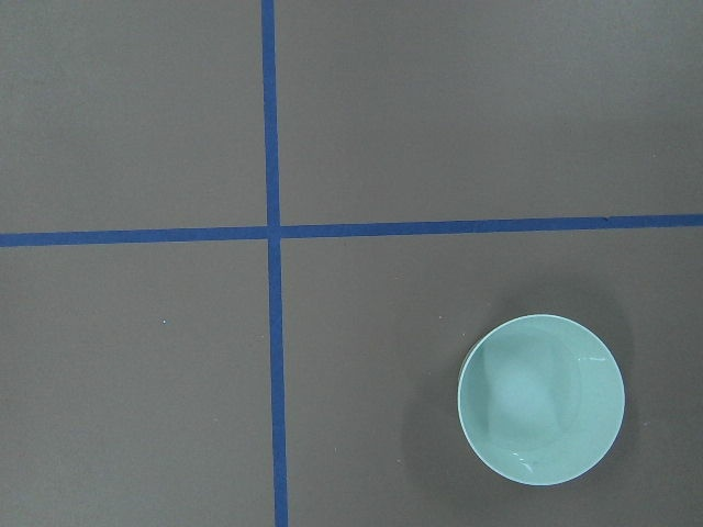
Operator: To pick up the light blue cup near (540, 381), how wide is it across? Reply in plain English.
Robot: 12.1 centimeters, roughly.
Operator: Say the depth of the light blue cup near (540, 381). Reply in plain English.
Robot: Close to 40.6 centimeters.
